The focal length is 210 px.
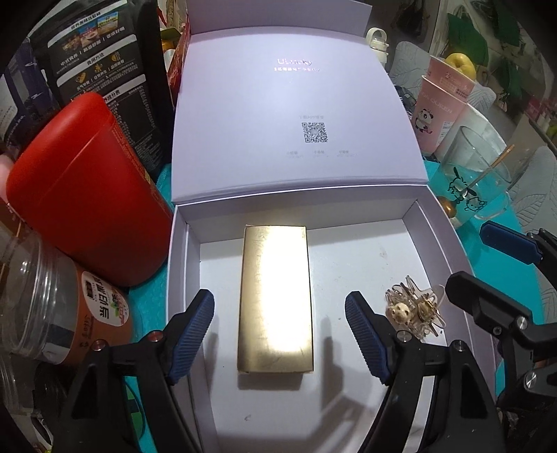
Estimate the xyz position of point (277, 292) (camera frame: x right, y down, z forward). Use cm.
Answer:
(0.0, 3.5, 12.7)

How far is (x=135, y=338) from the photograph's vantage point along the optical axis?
132 millimetres

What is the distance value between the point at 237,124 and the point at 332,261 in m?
0.137

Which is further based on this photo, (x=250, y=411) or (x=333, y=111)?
(x=333, y=111)

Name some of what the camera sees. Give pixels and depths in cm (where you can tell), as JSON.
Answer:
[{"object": "red canister", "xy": [87, 188]}, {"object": "gold box", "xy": [275, 300], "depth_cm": 12.4}, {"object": "open lilac gift box", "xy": [439, 223], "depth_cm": 15.4}, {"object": "hinged lid", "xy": [292, 115], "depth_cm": 15.0}]

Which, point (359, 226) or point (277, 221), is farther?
point (359, 226)

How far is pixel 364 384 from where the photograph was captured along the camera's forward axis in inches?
4.96

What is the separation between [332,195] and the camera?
0.520ft

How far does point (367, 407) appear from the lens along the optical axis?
115 millimetres

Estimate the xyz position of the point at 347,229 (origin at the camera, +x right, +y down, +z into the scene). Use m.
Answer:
(0.066, -0.006, 0.196)

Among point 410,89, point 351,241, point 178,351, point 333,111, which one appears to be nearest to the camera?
point 178,351

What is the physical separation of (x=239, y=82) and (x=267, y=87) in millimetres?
26

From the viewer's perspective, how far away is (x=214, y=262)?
176 mm

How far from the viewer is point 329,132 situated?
152 millimetres

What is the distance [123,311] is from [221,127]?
0.535 feet

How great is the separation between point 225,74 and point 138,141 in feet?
0.361

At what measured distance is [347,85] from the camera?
0.159m

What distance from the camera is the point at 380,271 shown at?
17.5 cm
